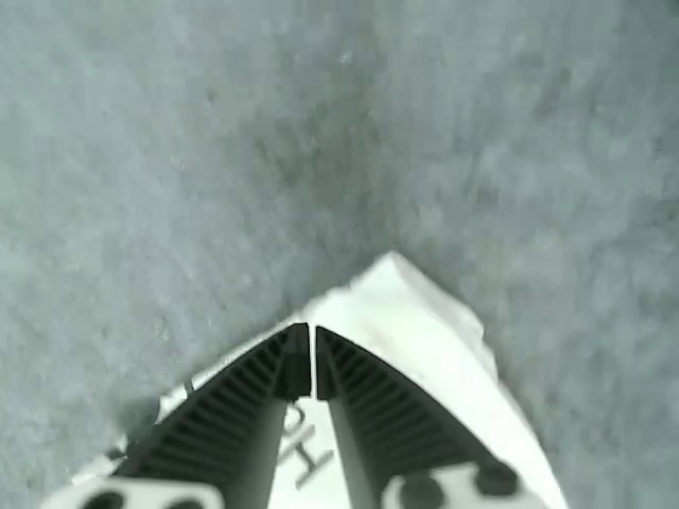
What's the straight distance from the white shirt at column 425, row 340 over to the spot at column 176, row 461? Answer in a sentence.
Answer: In the real scene, the white shirt at column 425, row 340 and the spot at column 176, row 461 are separated by 124 mm, point to point.
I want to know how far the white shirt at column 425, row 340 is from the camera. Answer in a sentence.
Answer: From where the picture was taken, the white shirt at column 425, row 340 is about 190 mm away.
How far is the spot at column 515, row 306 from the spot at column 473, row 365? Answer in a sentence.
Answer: The segment joining the spot at column 515, row 306 and the spot at column 473, row 365 has a length of 36 mm.
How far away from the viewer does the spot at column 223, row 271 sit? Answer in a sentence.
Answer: From the look of it, the spot at column 223, row 271 is 219 mm from the camera.
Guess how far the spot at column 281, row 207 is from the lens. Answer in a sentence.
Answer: The camera depth at the spot at column 281, row 207 is 218 mm.
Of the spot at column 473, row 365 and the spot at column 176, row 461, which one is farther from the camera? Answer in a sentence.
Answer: Measured from the camera, the farther of the spot at column 176, row 461 and the spot at column 473, row 365 is the spot at column 473, row 365.
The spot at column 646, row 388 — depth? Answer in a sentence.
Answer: From the viewpoint of this photo, the spot at column 646, row 388 is 202 mm away.
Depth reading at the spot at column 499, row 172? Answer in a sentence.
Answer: The spot at column 499, row 172 is at a depth of 211 mm.
